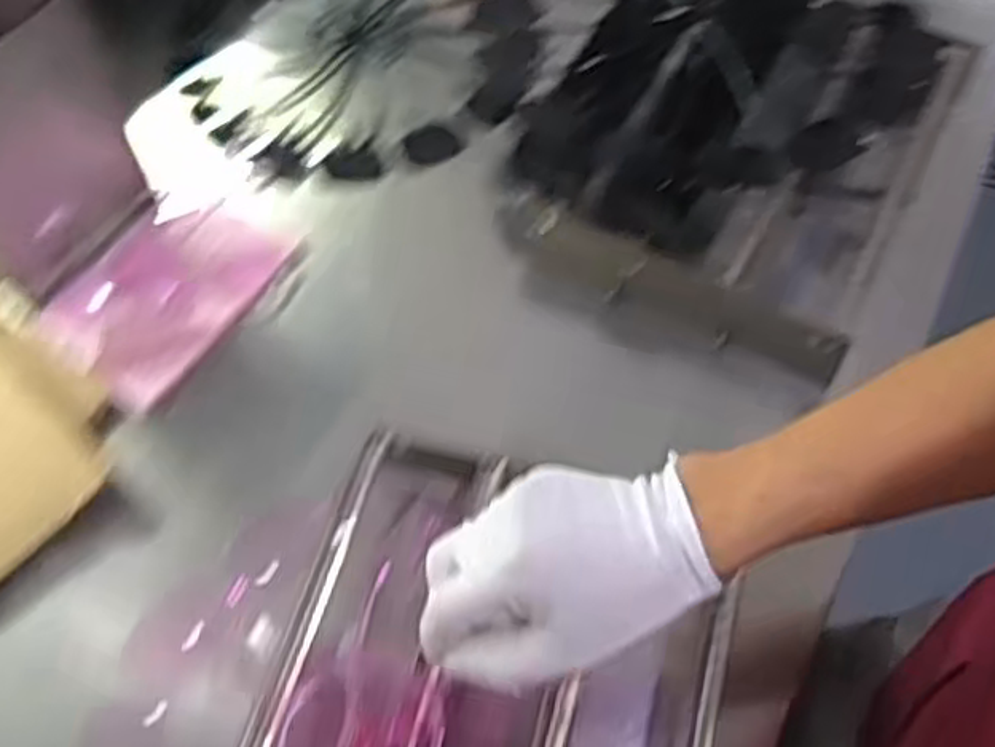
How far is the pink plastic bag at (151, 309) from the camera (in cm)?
78.1
